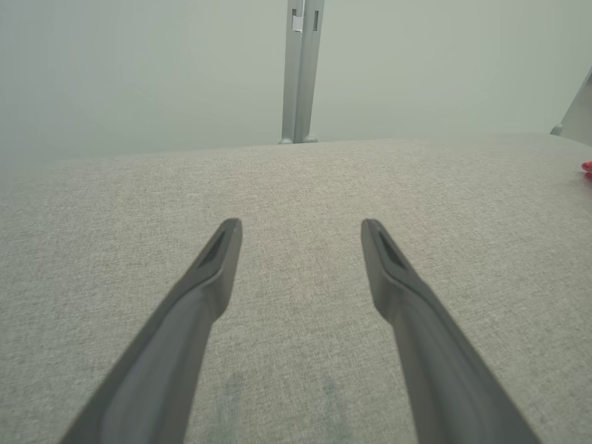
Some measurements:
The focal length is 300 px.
From the camera's viewpoint, the closer of the point at (64, 399) and the point at (300, 133) is the point at (64, 399).
The vector from the point at (325, 411) to the point at (534, 80) has a length of 109.8 cm.
Between the point at (534, 80) and the point at (479, 273), the one lying at greater depth is the point at (534, 80).
The point at (325, 411) and the point at (379, 118) differ in depth, and the closer of them is the point at (325, 411).
From the lens, the point at (49, 86) is about 50.1 cm away.
The distance from the point at (49, 86) to the point at (64, 399) is 58.7 cm.
